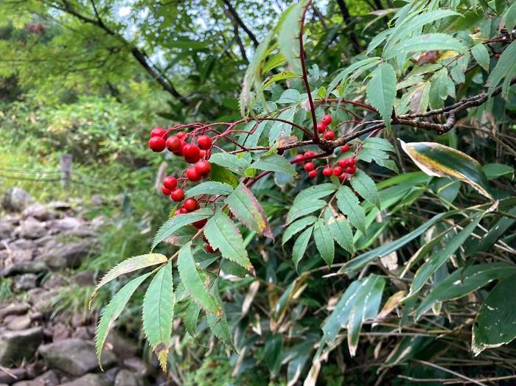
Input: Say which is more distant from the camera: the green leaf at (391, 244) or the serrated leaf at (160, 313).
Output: green leaf
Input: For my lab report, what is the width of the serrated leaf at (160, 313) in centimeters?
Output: 1.7
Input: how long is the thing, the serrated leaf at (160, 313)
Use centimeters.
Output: 6.0
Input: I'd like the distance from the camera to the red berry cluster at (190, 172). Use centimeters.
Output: 42.3
